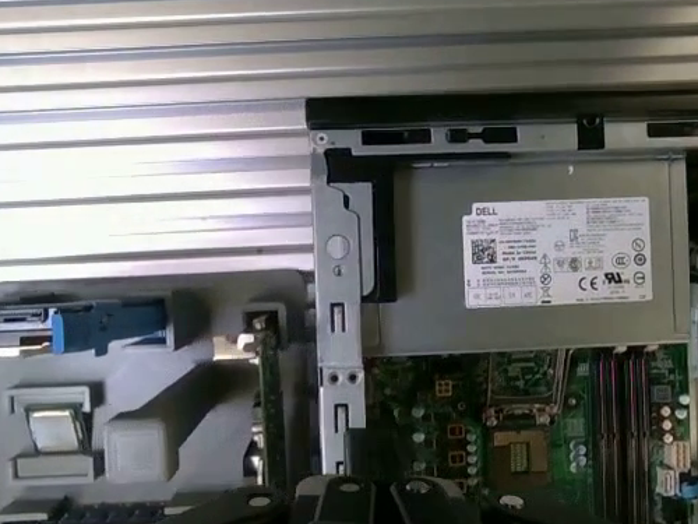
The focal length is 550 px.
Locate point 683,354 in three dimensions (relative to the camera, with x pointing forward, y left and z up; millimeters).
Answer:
(376, -227, -63)

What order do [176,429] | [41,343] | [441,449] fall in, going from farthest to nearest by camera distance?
[441,449], [176,429], [41,343]

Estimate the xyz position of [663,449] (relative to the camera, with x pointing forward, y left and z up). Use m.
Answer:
(0.372, -0.212, -0.126)

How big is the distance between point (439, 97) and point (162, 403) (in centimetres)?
18.7

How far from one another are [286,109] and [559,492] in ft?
1.05

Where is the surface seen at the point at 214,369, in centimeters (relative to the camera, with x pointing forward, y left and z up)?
(36.8, 9.1, -7.3)

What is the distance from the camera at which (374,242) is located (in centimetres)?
21.1

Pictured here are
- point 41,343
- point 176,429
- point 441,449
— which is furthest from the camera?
point 441,449

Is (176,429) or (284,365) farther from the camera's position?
(284,365)

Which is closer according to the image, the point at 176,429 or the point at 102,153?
the point at 176,429

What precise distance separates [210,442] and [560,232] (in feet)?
0.86

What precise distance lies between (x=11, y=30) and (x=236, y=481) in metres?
0.35

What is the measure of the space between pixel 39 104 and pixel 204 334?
0.642 feet

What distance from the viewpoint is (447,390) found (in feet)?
1.18

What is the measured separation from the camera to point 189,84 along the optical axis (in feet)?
1.24

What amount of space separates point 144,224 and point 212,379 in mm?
116

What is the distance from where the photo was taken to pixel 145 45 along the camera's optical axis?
14.86 inches

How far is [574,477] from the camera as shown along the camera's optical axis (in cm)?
37.1

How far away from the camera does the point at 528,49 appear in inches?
15.21

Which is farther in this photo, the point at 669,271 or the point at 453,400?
the point at 453,400

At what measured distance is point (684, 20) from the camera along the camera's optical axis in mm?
390

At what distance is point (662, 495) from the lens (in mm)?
370

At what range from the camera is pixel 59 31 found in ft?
1.23
